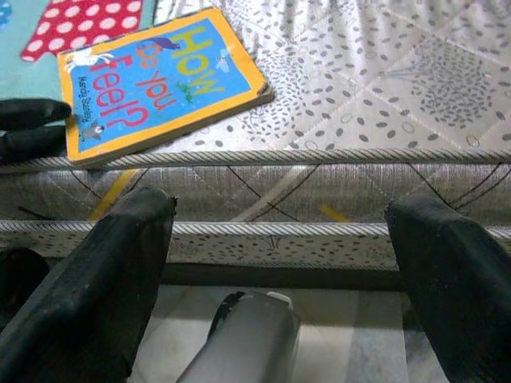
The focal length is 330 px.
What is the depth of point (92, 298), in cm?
5.6
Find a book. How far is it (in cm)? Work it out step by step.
Location: (142, 88)
Endpoints: (73, 110), (249, 56)
Span in pixels = sqrt((249 - 73)^2 + (110 - 56)^2) = 184 px
Real span ≈ 17.4 cm
Distance from the camera = focal length * real span / span in pixels = 330 * 17.4 / 184 = 31.2 cm
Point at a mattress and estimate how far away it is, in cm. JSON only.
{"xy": [389, 109], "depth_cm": 27.1}
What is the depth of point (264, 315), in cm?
28.8
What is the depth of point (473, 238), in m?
0.07
